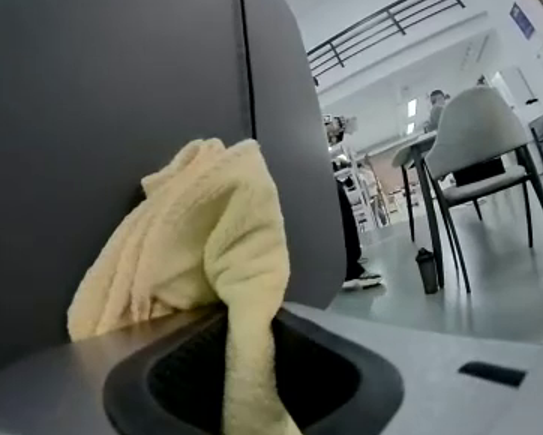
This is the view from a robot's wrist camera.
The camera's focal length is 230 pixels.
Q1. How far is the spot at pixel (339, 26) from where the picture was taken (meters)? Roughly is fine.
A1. 4.08m.

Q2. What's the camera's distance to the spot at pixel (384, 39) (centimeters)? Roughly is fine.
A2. It's 360cm away.

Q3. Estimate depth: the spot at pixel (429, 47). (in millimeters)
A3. Maybe 3037mm.

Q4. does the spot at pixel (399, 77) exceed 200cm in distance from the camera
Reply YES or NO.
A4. YES.

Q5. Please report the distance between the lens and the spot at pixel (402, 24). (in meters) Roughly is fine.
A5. Estimated at 3.34m.

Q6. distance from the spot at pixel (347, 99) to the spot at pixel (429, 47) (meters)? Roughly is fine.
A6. Roughly 1.89m.

